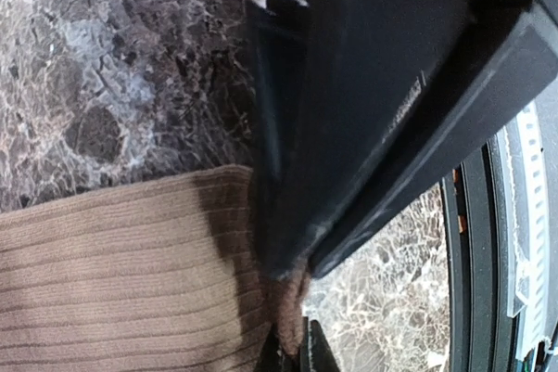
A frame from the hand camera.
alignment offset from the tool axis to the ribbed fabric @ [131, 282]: 0.046 metres left; 0.026 metres up
